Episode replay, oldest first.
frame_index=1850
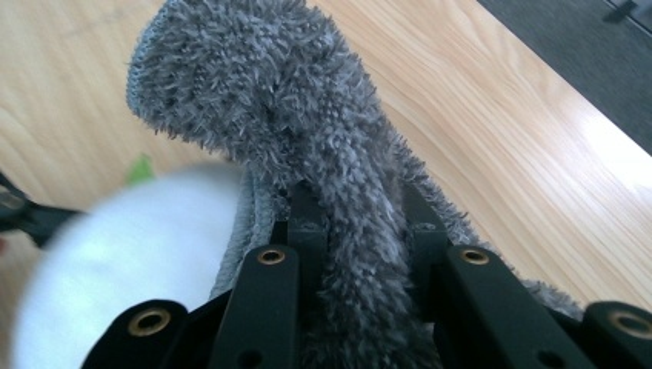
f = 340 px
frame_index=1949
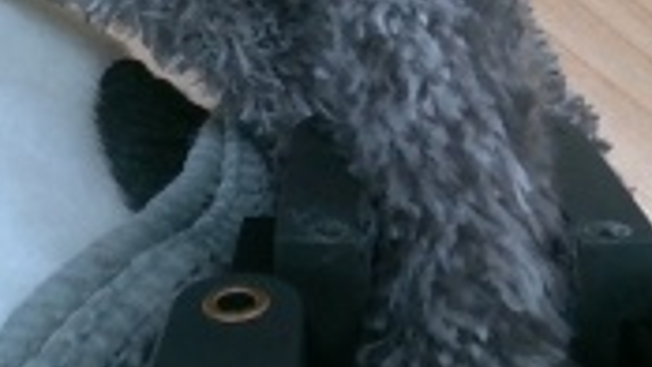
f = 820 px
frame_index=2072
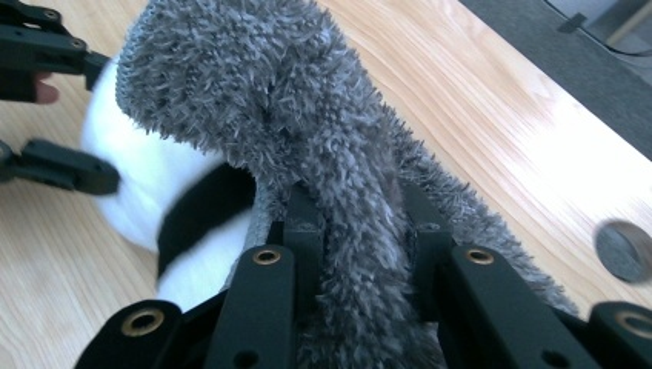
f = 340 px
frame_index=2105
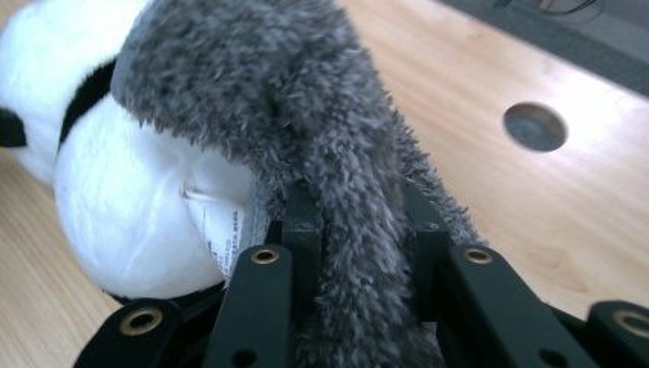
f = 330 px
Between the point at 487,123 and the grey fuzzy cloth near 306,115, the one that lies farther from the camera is the point at 487,123.
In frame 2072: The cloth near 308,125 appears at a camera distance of 0.085m.
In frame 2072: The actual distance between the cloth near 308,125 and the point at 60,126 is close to 0.277m.
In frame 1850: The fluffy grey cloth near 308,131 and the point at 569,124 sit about 0.240m from each other.
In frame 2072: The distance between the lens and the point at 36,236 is 0.233m.
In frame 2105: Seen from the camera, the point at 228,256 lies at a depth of 0.109m.
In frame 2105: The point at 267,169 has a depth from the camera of 0.094m.
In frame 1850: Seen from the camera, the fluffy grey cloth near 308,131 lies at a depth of 0.089m.
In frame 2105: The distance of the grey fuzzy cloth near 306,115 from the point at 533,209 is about 0.219m.
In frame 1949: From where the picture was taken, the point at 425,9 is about 0.083m away.
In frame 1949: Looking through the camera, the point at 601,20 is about 0.204m away.
